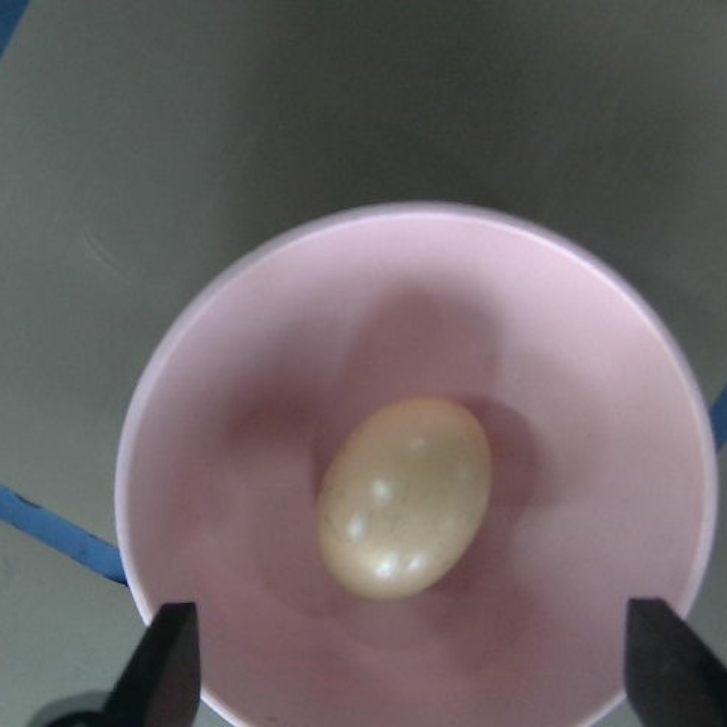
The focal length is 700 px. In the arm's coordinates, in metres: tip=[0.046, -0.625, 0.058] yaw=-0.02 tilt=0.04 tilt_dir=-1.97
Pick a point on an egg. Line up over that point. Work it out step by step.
Egg: at (403, 496)
Where the gripper would land: (401, 576)
Offset right in the image ≈ 0.001 m
Offset up in the image ≈ 0.022 m
Image right, in the arm's axes = (cos(yaw), sin(yaw)) = (cos(-0.02), sin(-0.02)) = (1.000, -0.020)
Image up, in the arm's axes = (-sin(yaw), cos(yaw)) = (0.020, 1.000)
Move = offset right · image right + offset up · image up = 0.001 · (1.000, -0.020) + 0.022 · (0.020, 1.000) = (0.001, 0.022) m
Goal = tip + move = (0.046, -0.625) + (0.001, 0.022) = (0.047, -0.603) m
Length of the move = √(0.001² + 0.022²) = 0.022 m
Lined up to begin with (within 0.02 m)? 0.022 ≥ 0.02, so no
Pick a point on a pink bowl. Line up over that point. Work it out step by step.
Pink bowl: at (373, 306)
Where the gripper would land: (401, 576)
Offset right in the image ≈ -0.006 m
Offset up in the image ≈ 0.070 m
Image right, in the arm's axes = (cos(yaw), sin(yaw)) = (cos(-0.02), sin(-0.02)) = (1.000, -0.020)
Image up, in the arm's axes = (-sin(yaw), cos(yaw)) = (0.020, 1.000)
Move = offset right · image right + offset up · image up = -0.006 · (1.000, -0.020) + 0.070 · (0.020, 1.000) = (-0.005, 0.070) m
Goal = tip + move = (0.046, -0.625) + (-0.005, 0.070) = (0.041, -0.555) m
Length of the move = √((-0.005)² + 0.070²) = 0.070 m
Lined up to begin with (within 0.02 m)? 0.070 ≥ 0.02, so no
